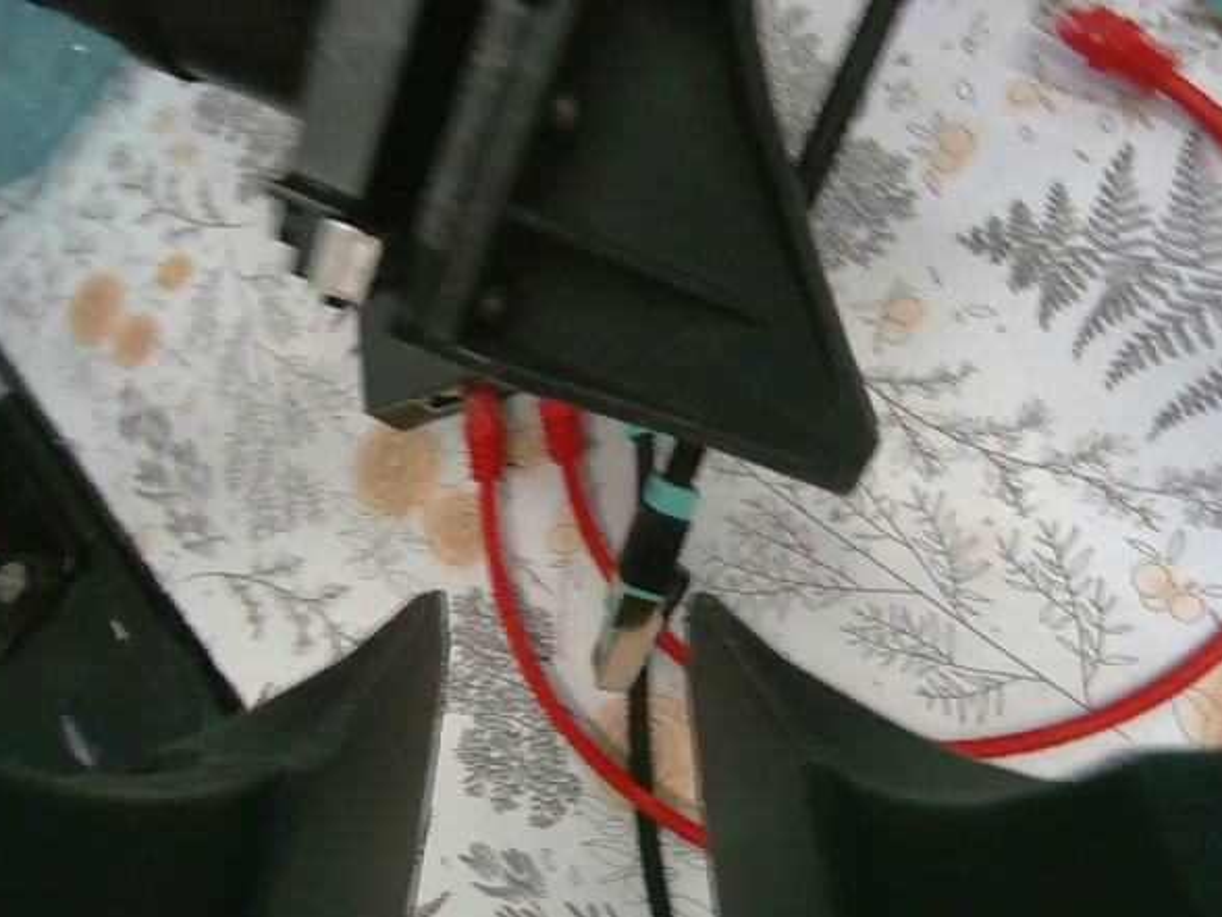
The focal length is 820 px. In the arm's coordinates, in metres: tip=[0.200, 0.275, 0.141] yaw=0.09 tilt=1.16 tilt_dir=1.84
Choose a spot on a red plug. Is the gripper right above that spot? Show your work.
Red plug: pixel (1110, 40)
Where the gripper would land: (723, 658)
Error right in the image ≈ 0.127 m
Error up in the image ≈ 0.171 m
Image right, in the arm's axes = (cos(yaw), sin(yaw)) = (cos(0.09), sin(0.09)) = (0.996, 0.090)
Image up, in the arm's axes = (-sin(yaw), cos(yaw)) = (-0.090, 0.996)
Move = error right * image right + error up * image up = 0.127 * (0.996, 0.090) + 0.171 * (-0.090, 0.996) = (0.111, 0.182) m
Target = tip + move = (0.200, 0.275) + (0.111, 0.182) = (0.311, 0.457) m
Distance to move = sqrt(0.111^2 + 0.182^2) = 0.213 m
Lined up (within 0.02 m)? 0.213 >= 0.02, so no
